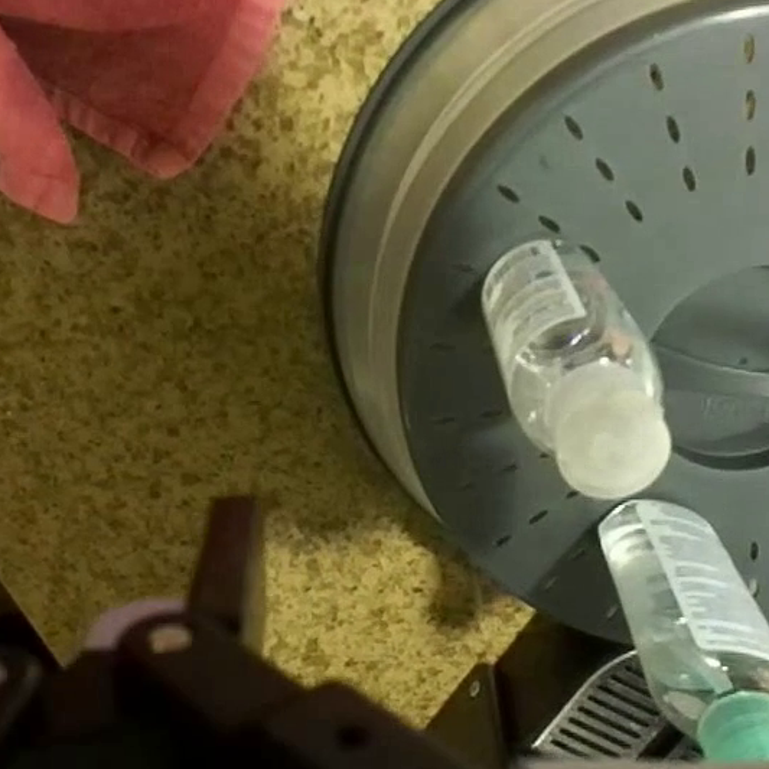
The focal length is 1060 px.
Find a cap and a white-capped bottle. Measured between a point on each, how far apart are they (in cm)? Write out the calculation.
Cap: at (613, 446), depth: about 22.0 cm
White-capped bottle: at (580, 374), depth: about 22.7 cm
Offset across the image: about 1.6 cm
Depth offset = 22.7 - 22.0 = 0.7 cm
Distance = sqrt(offset across the image^2 + depth offset^2) = sqrt(1.6^2 + 0.7^2) = 1.7 cm
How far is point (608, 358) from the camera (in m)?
0.230
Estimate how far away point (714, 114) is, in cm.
28.2
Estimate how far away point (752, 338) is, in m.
0.318
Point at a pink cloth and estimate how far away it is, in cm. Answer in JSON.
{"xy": [23, 18], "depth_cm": 33.0}
